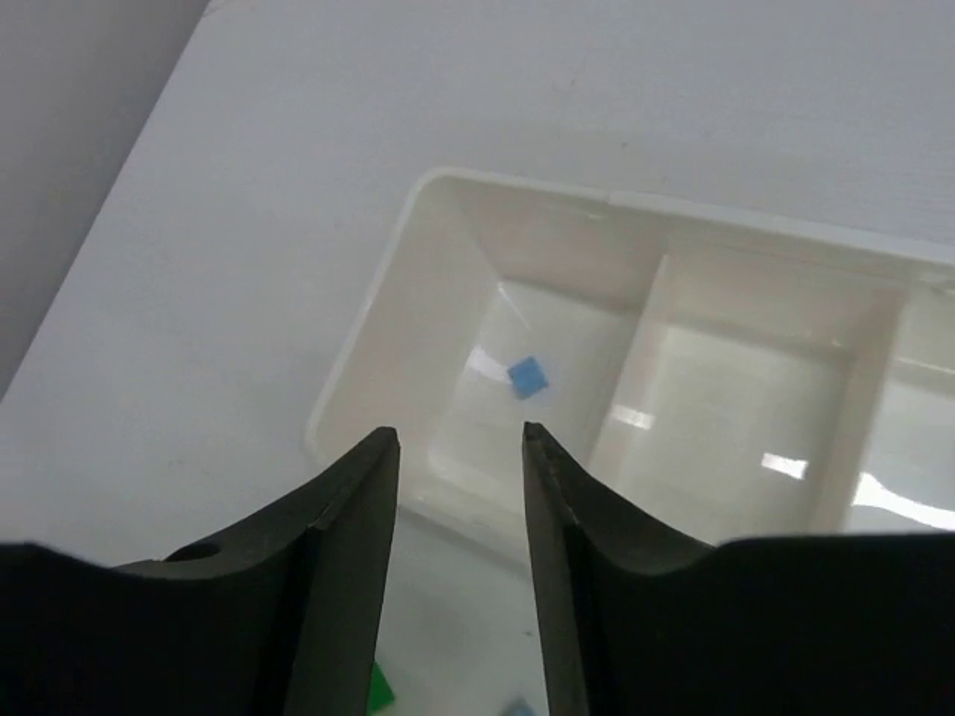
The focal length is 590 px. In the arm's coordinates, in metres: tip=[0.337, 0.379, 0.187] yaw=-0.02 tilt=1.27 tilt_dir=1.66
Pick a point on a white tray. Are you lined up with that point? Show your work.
White tray: at (373, 373)
Where the gripper would land if lowered straight down: (581, 512)
Gap right in the image ≈ -0.076 m
Gap up in the image ≈ 0.056 m
Image right, in the arm's axes = (cos(yaw), sin(yaw)) = (cos(-0.02), sin(-0.02)) = (1.000, -0.020)
Image up, in the arm's axes = (-sin(yaw), cos(yaw)) = (0.020, 1.000)
Move = gap right × image right + gap up × image up = -0.076 × (1.000, -0.020) + 0.056 × (0.020, 1.000) = (-0.075, 0.058) m
New position = tip + move = (0.337, 0.379) + (-0.075, 0.058) = (0.262, 0.437) m
Length of the move = √((-0.075)² + 0.058²) = 0.095 m
Lined up (within 0.02 m)? 0.095 ≥ 0.02, so no
